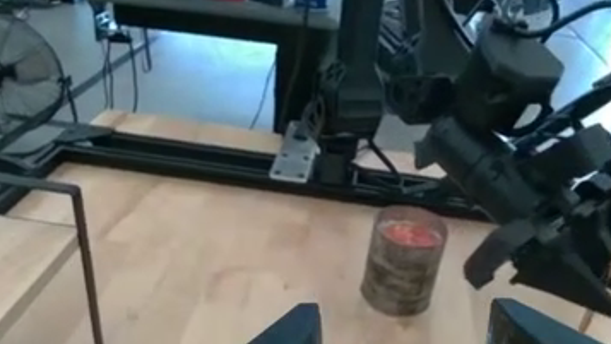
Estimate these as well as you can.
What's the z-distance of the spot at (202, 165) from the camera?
About 30.4in.
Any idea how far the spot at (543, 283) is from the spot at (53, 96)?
About 104.8in.
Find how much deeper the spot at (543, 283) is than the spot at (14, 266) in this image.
About 2.2in.
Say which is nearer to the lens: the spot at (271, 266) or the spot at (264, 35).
The spot at (271, 266).
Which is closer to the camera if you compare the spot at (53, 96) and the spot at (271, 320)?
The spot at (271, 320).
